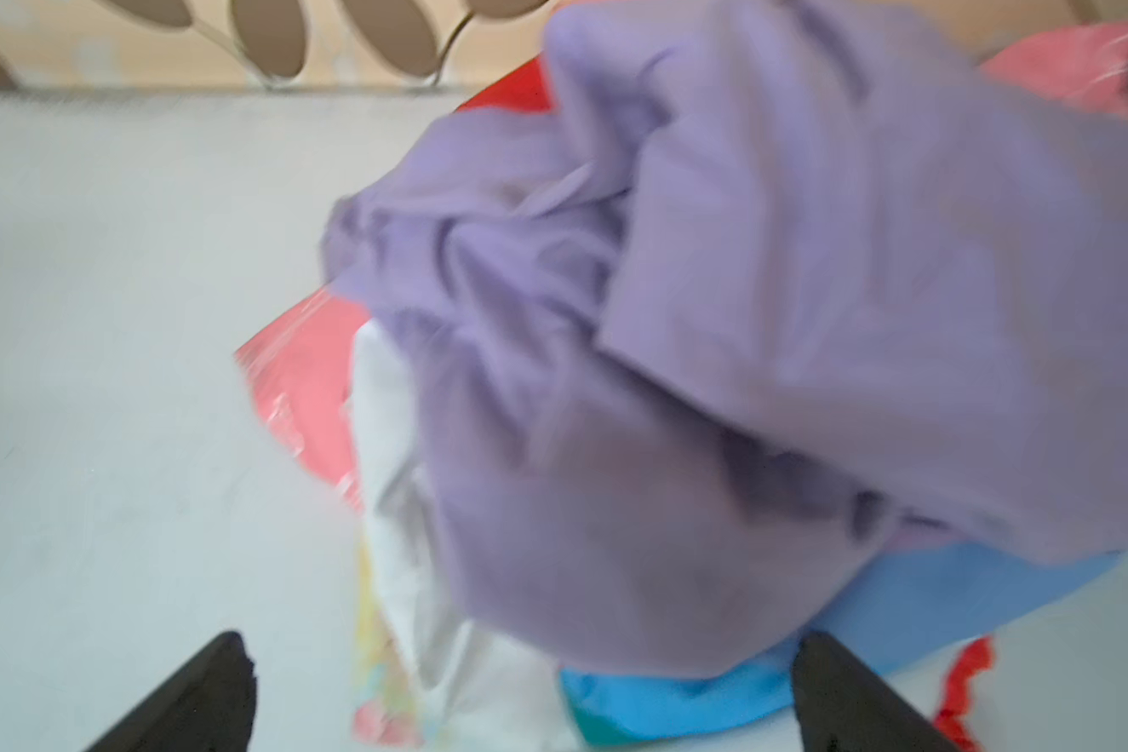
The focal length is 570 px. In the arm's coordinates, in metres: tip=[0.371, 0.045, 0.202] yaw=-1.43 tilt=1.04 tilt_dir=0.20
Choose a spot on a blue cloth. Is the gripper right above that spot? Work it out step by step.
Blue cloth: at (924, 601)
Going straight down, the gripper lands at: (547, 699)
Gap right in the image ≈ 0.125 m
Gap up in the image ≈ 0.024 m
Image right, in the arm's axes = (cos(yaw), sin(yaw)) = (cos(-1.43), sin(-1.43)) = (0.140, -0.990)
Image up, in the arm's axes = (-sin(yaw), cos(yaw)) = (0.990, 0.140)
Move = gap right × image right + gap up × image up = 0.125 × (0.140, -0.990) + 0.024 × (0.990, 0.140) = (0.041, -0.120) m
New position = tip + move = (0.371, 0.045) + (0.041, -0.120) = (0.412, -0.075) m
Distance to move = √(0.041² + (-0.120)²) = 0.127 m
Lined up (within 0.02 m)? 0.127 ≥ 0.02, so no
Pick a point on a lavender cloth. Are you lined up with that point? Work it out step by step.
Lavender cloth: at (793, 284)
Going straight down, the gripper lands at: (547, 699)
Gap right in the image ≈ 0.085 m
Gap up in the image ≈ 0.104 m
Image right, in the arm's axes = (cos(yaw), sin(yaw)) = (cos(-1.43), sin(-1.43)) = (0.140, -0.990)
Image up, in the arm's axes = (-sin(yaw), cos(yaw)) = (0.990, 0.140)
Move = gap right × image right + gap up × image up = 0.085 × (0.140, -0.990) + 0.104 × (0.990, 0.140) = (0.115, -0.070) m
New position = tip + move = (0.371, 0.045) + (0.115, -0.070) = (0.486, -0.025) m
Distance to move = √(0.115² + (-0.070)²) = 0.135 m
Lined up (within 0.02 m)? 0.135 ≥ 0.02, so no
